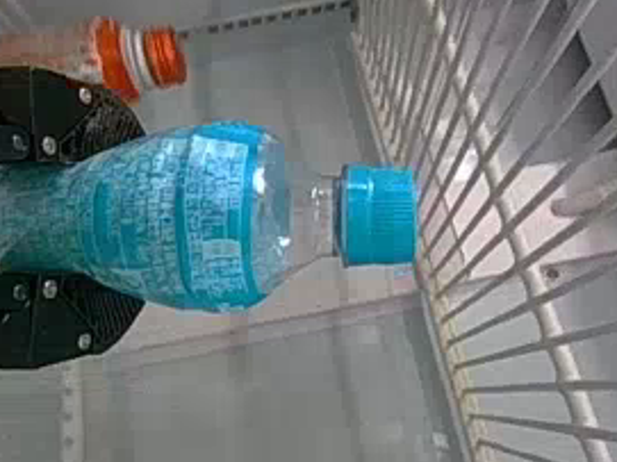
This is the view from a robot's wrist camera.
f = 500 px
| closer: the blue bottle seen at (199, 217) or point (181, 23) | The blue bottle seen at (199, 217). |
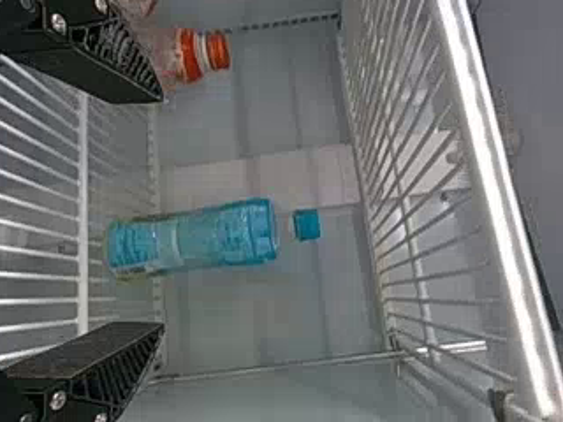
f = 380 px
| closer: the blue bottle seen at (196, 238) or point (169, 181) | The blue bottle seen at (196, 238). |
